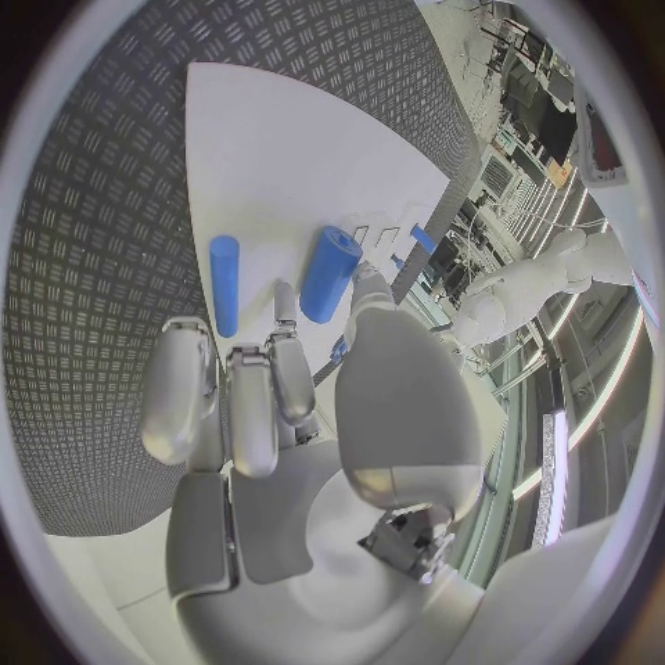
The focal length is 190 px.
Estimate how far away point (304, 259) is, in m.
0.143
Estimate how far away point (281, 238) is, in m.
0.113
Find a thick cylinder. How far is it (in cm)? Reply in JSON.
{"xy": [331, 272], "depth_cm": 13.2}
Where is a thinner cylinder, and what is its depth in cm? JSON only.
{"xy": [225, 284], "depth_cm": 8.4}
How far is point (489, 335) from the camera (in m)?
0.289
